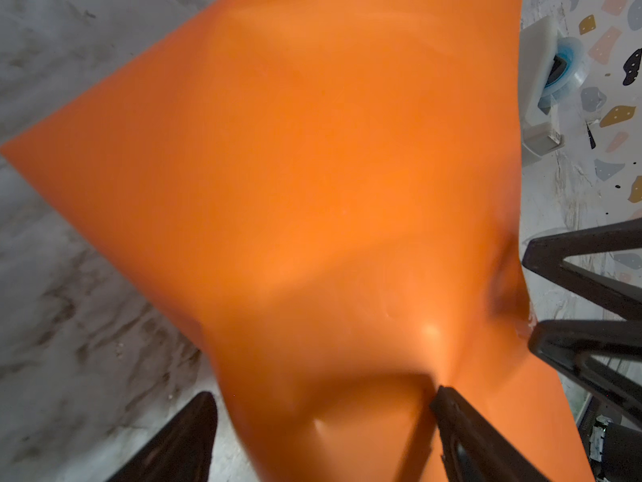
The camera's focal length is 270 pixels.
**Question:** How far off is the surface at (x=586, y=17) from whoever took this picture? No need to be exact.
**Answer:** Somewhere near 43 centimetres.

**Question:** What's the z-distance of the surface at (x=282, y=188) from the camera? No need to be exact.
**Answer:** The camera is 7 centimetres from the surface at (x=282, y=188).

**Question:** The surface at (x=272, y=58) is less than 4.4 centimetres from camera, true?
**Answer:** No.

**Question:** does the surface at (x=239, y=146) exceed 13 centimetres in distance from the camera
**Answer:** No.

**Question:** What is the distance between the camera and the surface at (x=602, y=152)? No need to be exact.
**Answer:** Depth: 46 centimetres.

